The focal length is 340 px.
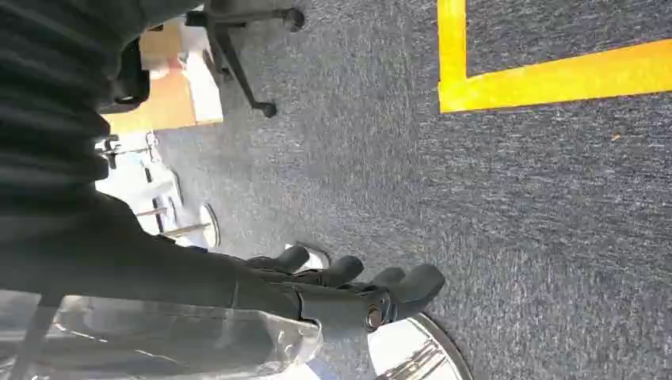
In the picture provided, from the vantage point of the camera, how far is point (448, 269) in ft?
2.612
